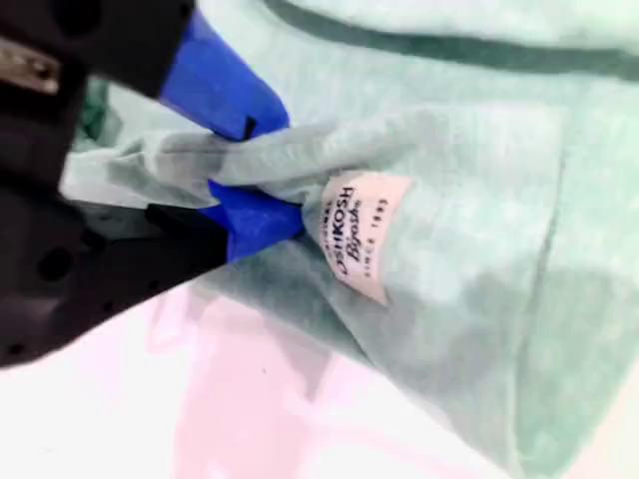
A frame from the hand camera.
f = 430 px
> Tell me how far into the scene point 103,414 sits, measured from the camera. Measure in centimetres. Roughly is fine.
Looks like 18 cm.
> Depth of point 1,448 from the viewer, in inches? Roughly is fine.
I'd say 9 in.
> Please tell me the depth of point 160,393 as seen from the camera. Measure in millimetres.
166 mm, roughly.
